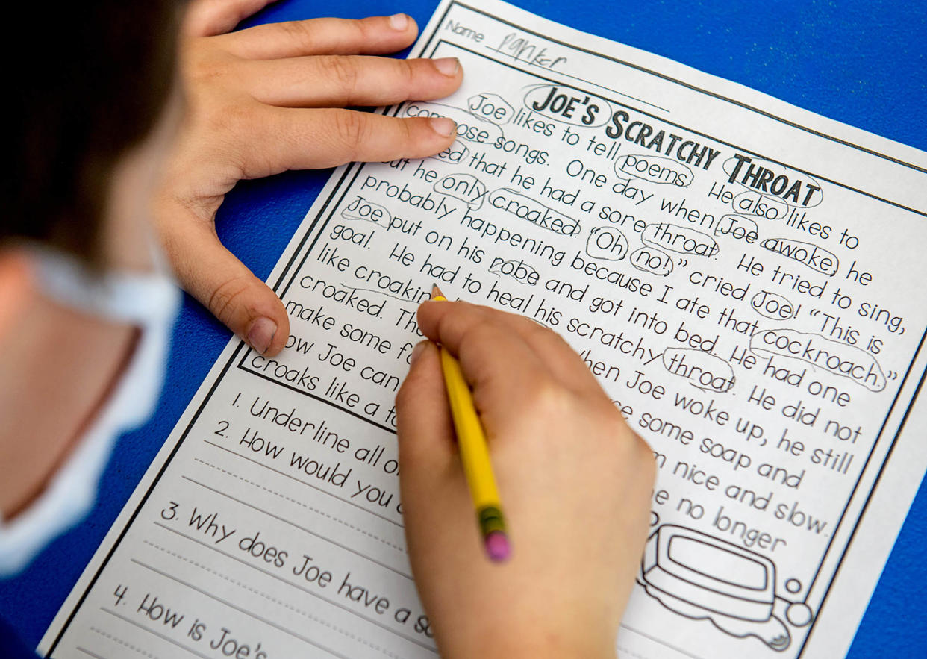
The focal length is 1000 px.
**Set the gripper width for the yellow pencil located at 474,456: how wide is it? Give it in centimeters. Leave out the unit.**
0.8

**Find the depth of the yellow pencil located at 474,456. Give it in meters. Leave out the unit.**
0.277

